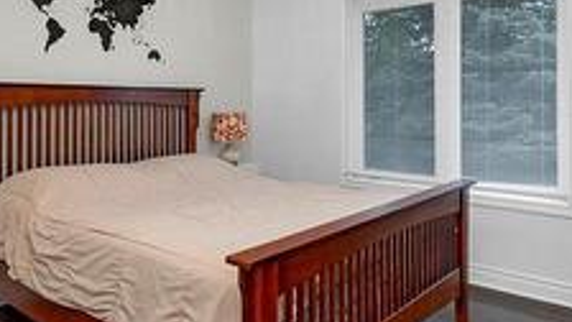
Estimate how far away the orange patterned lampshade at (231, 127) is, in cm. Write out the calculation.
Edges: (209, 127), (248, 127)
True size ≈ 28.9 cm
Apparent size = 248 − 209 = 39 px
Focal length ≈ 520 px
Depth = focal length × true size ÷ apparent size = 520 × 28.9 ÷ 39 = 385.3 cm
